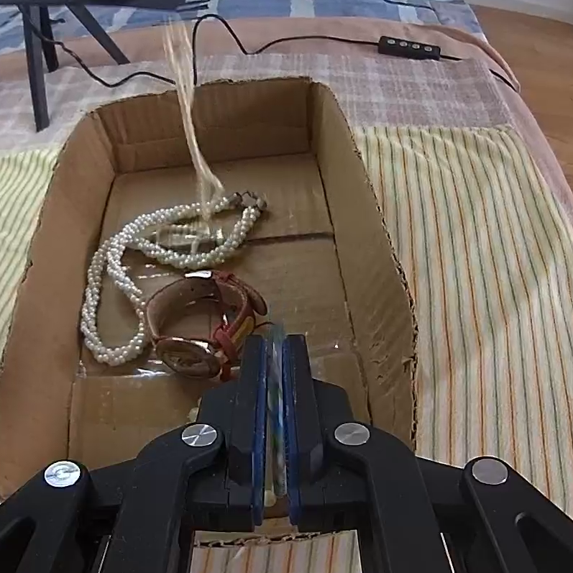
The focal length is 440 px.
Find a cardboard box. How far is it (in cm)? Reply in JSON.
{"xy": [324, 266], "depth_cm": 26.0}
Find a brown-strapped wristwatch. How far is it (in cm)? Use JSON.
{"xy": [208, 357], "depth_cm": 19.9}
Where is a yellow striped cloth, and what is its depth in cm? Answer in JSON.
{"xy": [520, 379], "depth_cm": 20.5}
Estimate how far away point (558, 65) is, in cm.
109.5
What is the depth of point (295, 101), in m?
0.29
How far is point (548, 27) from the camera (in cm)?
128.9
